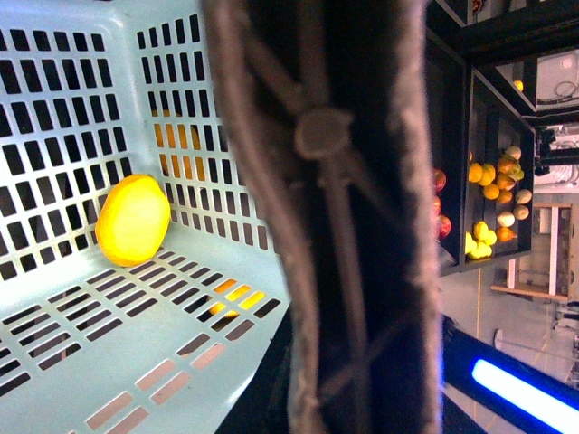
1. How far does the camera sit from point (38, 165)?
About 26.6 cm.
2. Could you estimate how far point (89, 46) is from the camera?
About 27.6 cm.
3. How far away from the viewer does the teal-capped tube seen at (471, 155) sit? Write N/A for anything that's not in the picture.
N/A
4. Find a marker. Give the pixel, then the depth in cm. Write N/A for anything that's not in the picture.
N/A
